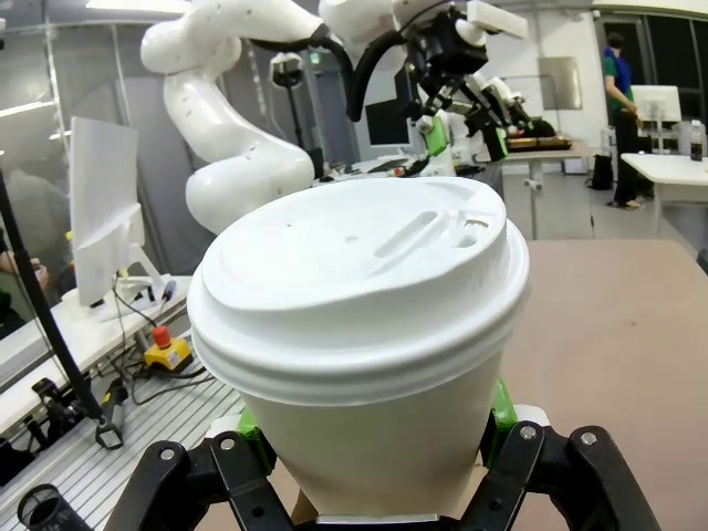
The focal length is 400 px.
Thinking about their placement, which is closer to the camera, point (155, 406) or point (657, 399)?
point (657, 399)

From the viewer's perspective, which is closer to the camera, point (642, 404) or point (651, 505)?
point (651, 505)

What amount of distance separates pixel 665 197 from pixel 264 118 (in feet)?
12.49

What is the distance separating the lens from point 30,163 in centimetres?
211.8

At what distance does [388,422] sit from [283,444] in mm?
31

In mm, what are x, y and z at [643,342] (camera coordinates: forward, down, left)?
(378, 79, -336)

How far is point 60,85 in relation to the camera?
2.28m

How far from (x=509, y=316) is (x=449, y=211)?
0.03 meters

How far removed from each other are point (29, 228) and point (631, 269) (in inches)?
123.70

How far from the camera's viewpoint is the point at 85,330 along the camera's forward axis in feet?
2.79

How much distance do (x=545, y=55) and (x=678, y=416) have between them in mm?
5412

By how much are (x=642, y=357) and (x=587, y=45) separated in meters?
5.39

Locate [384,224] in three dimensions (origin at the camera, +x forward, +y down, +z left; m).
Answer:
(0.088, -0.011, -0.007)

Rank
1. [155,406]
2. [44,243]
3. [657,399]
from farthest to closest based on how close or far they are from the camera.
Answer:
[44,243] > [155,406] > [657,399]

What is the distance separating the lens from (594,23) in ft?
12.60

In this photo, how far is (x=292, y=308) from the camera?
0.220 ft

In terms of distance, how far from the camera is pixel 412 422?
0.08 meters

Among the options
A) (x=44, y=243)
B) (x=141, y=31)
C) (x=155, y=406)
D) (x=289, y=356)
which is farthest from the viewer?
(x=141, y=31)

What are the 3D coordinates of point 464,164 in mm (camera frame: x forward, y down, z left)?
(2255, -647, -647)

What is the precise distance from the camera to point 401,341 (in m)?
0.07

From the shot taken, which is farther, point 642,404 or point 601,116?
point 601,116

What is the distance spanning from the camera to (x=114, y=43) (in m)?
2.68

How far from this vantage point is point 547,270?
0.61m
